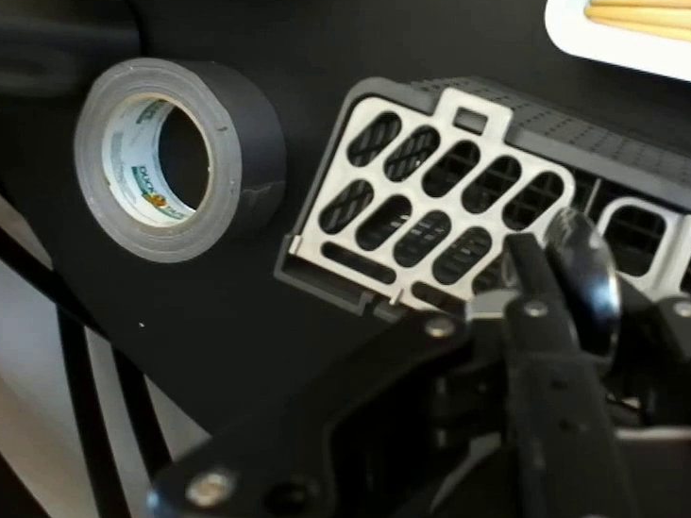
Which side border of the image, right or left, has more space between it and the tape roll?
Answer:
right
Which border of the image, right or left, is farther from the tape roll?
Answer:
right
